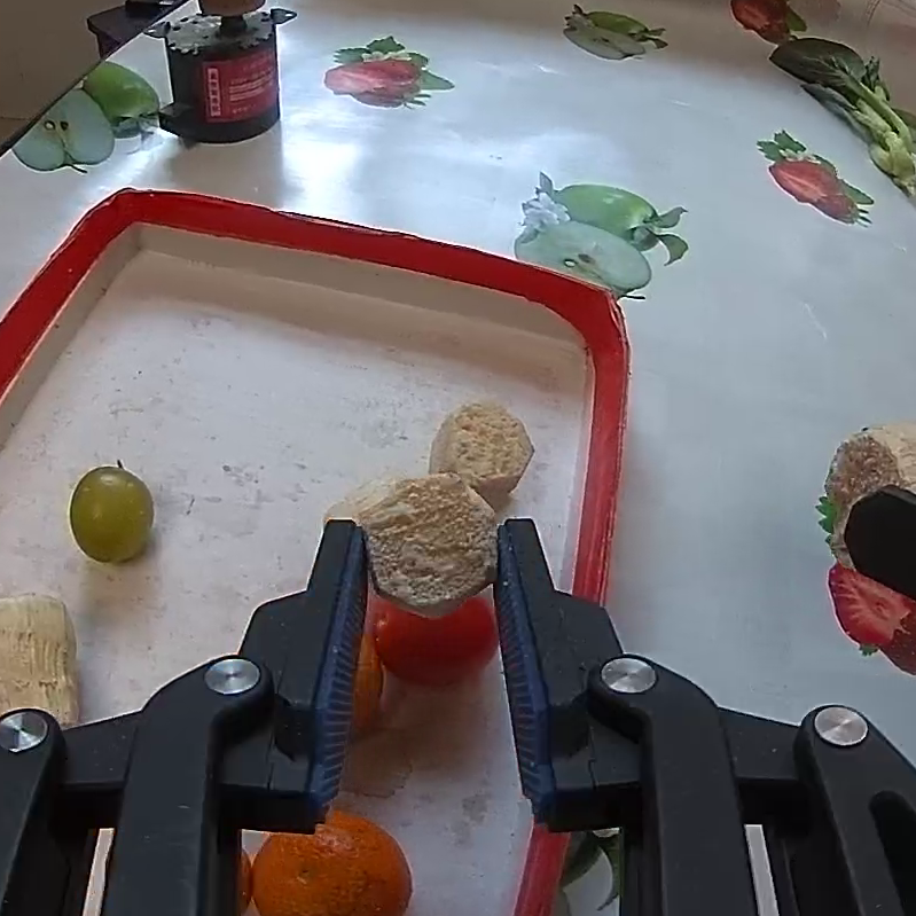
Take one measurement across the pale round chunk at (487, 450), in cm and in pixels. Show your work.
Actual size ≈ 2.7 cm
Edge pixels: (441, 424), (524, 471)
Apparent size = sqrt((524 - 441)^2 + (471 - 424)^2) = 95 px
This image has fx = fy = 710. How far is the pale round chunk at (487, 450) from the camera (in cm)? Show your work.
Distance = focal length * actual size / apparent size = 710 * 2.7 / 95 = 20.2 cm
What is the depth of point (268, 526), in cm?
20.7
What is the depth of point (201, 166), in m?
0.329
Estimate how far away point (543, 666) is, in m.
0.081
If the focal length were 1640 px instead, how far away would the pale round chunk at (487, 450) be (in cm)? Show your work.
Distance = focal length * actual size / apparent size = 1640 * 2.7 / 95 = 46.6 cm
